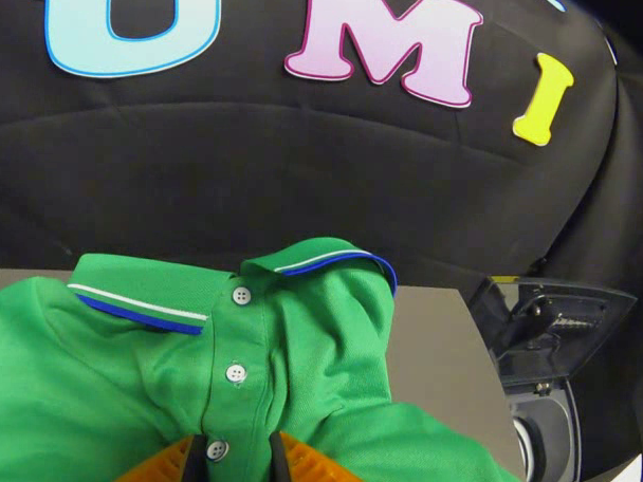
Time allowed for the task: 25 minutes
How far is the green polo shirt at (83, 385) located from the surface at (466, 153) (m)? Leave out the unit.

0.775

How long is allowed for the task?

The task is allowed 25 minutes.

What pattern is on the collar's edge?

Stripes

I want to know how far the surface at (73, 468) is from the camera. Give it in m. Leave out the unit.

0.080

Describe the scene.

A green shirt with a collar and white buttons is spread out on a grey-brown surface, with orange and black gripper fingers at the bottom edge. Behind it hangs black fabric decorated with colourful letters. A dark device with an open lid sits at the right.

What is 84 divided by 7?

84 divided by 7 is 12.

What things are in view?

Green shirt, colourful letters, black fabric, open-lidded device, gripper fingers

